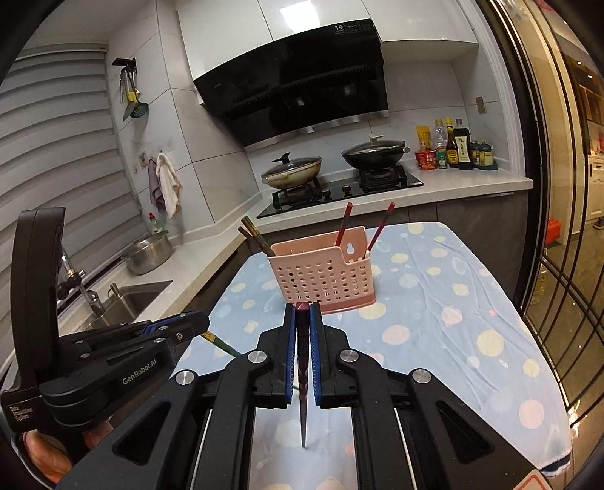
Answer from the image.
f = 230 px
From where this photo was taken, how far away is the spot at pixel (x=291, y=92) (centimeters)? About 98 centimeters.
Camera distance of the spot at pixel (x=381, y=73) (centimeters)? Its depth is about 84 centimeters.
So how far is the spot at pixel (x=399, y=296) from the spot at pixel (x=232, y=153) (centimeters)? Around 120 centimeters.
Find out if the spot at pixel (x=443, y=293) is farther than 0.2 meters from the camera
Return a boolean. True
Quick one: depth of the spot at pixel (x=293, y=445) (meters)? Close to 0.23 meters.
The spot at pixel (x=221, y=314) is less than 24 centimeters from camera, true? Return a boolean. False
